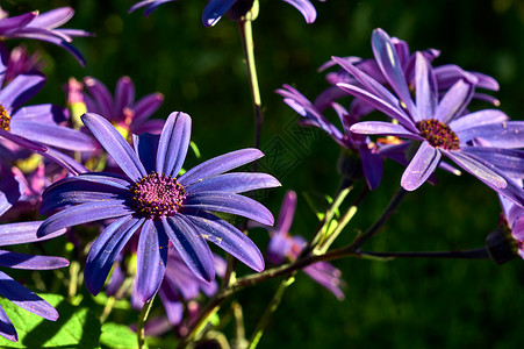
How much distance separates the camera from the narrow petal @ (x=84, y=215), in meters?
about 0.182 m
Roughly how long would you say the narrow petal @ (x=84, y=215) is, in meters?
about 0.017 m
